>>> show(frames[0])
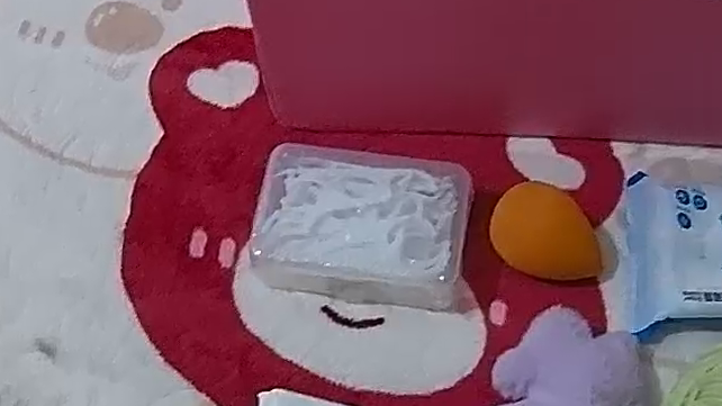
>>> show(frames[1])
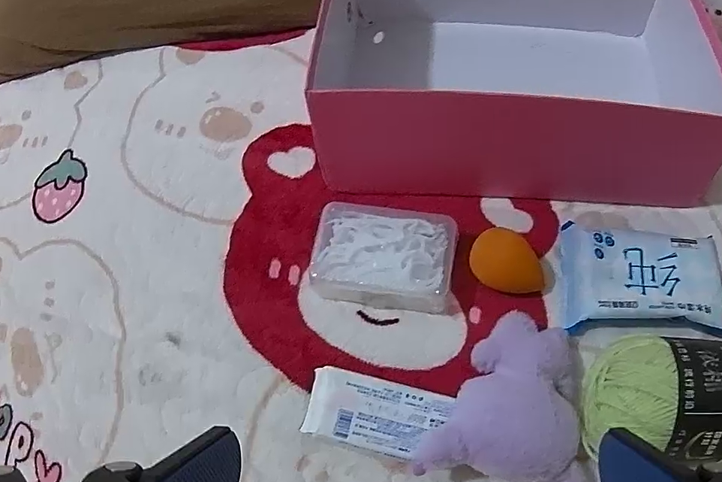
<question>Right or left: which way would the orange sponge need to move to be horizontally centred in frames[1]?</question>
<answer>left</answer>
